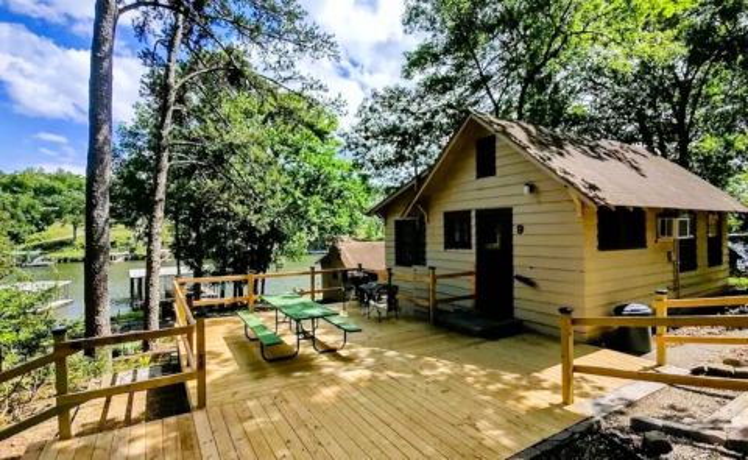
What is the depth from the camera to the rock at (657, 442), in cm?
327.3
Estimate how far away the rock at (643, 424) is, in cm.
366.8
